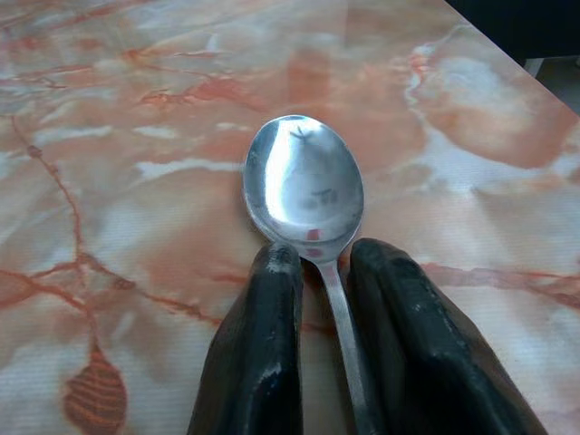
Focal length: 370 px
Measure how far the spoon at pixel [303, 185] and pixel [261, 120] are from each other. Give it in centimeters. Roughly is fine. Don't use digits.
six centimetres

Measure how far pixel [482, 59] and pixel [371, 123] are from each other. Give it in centimeters. Roughly is fine. Don't use digits.
nine centimetres

Measure how far pixel [124, 285] and pixel [15, 139] are from each other. Give it in centimeters. Roughly is fine. Don't use digits.
twelve centimetres

Measure how far pixel [187, 266] and pixel [361, 149] are from each other. Give it in centimeters. Roughly is fine. Don't use digits.
eight centimetres

How far off is the spoon at pixel [303, 185] from whoever took this picture (centimeters)? Roughly is fine. Don't use digits.
thirteen centimetres

Of pixel [482, 59] and pixel [261, 120], which is a longer way from the camera?
pixel [482, 59]

Pixel [371, 123] is how far from the camera (centimeters)? Roughly is fine. Don't use digits.
seventeen centimetres

